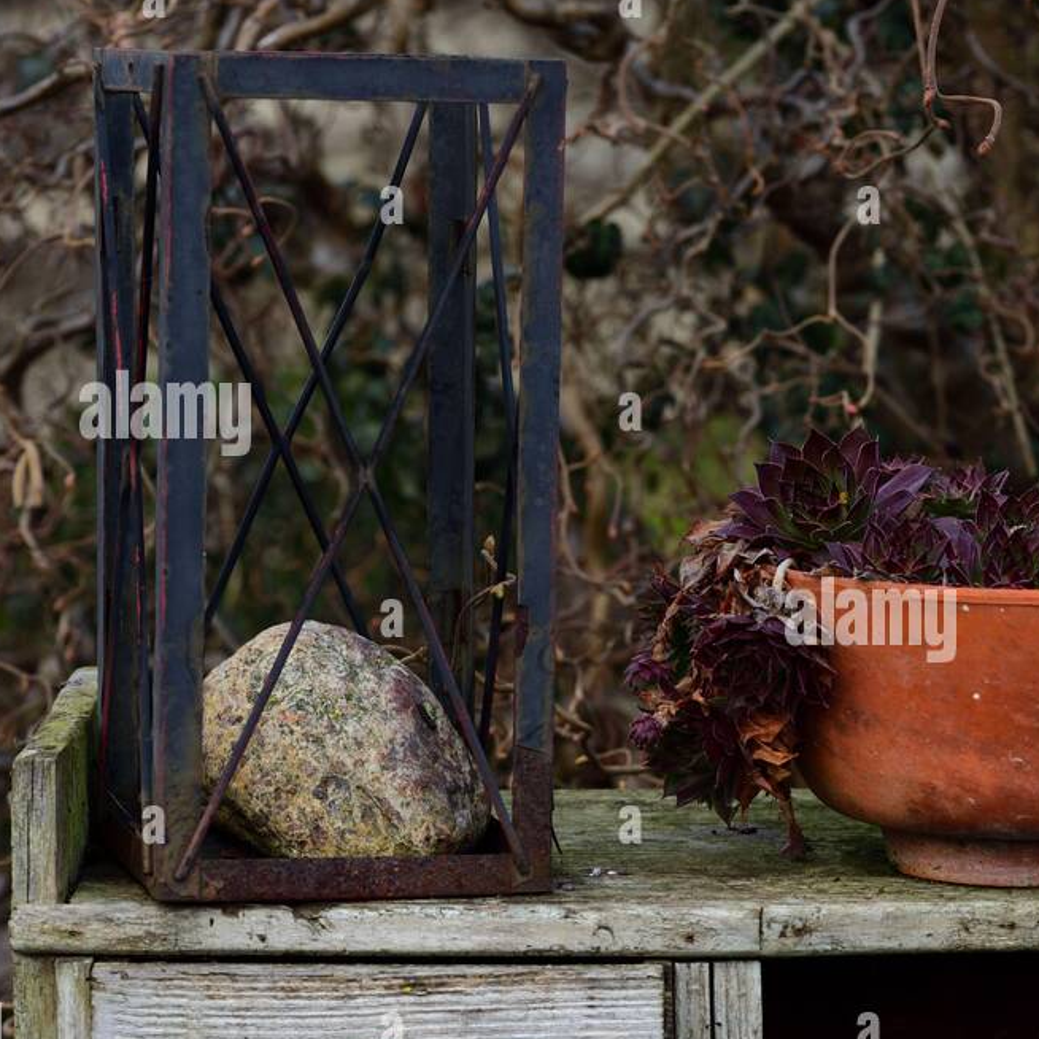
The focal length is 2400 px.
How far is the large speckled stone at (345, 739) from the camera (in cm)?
208.0
